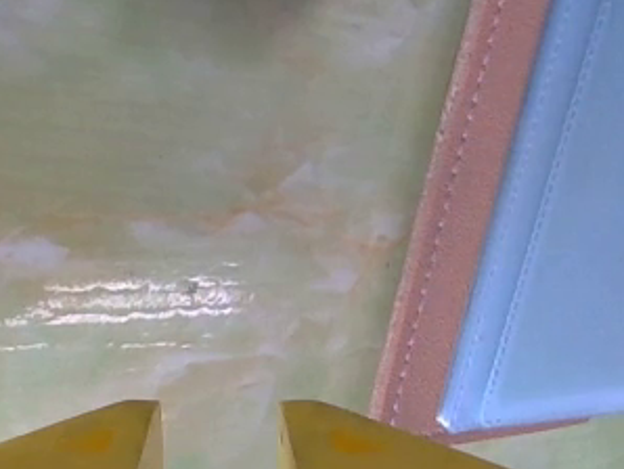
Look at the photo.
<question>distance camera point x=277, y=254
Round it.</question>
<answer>About 13 cm from the camera.</answer>
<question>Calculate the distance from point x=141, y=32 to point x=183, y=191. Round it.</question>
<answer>approx 2 cm</answer>
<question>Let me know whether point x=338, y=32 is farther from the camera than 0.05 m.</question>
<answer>yes</answer>
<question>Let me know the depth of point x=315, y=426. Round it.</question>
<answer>Close to 9 cm.</answer>
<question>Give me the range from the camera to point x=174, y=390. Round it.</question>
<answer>Roughly 13 cm.</answer>
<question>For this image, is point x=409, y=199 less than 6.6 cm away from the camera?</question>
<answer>no</answer>
